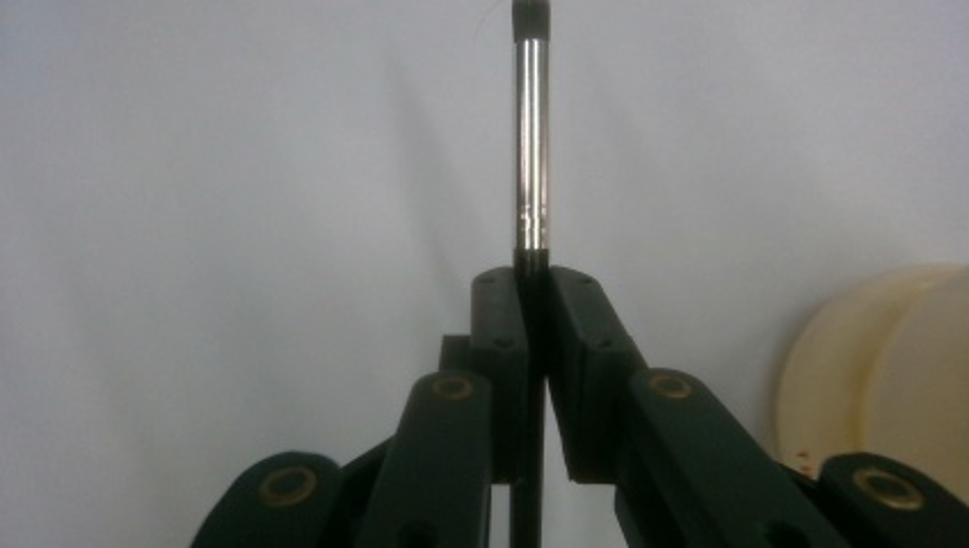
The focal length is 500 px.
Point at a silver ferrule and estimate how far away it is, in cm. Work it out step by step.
Position in the image: (529, 49)
Edge pixels: (532, 39), (532, 250)
Size in pixels = 250 - 39 = 211 px
Physical size ≈ 3.6 cm
Depth = focal length * physical size / size in pixels = 500 * 3.6 / 211 = 8.5 cm
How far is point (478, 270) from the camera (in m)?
0.161
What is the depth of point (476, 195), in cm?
16.3
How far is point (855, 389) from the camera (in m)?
0.131
